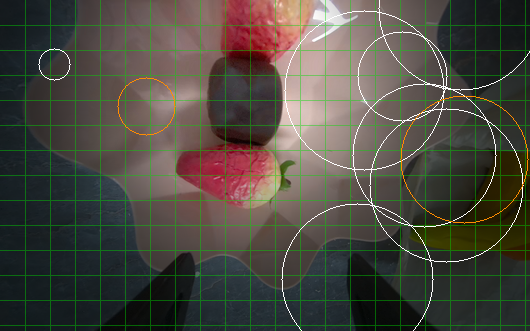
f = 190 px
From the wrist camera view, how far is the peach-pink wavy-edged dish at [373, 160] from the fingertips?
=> Approx. 12.6 cm
